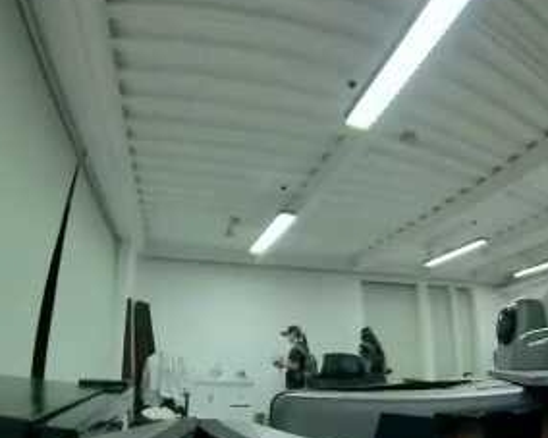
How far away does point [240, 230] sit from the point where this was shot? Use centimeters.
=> 443.6 cm
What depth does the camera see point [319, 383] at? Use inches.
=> 75.7 in
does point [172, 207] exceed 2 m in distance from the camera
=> yep
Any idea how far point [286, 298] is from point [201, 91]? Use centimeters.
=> 383.4 cm
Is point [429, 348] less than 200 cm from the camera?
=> nope
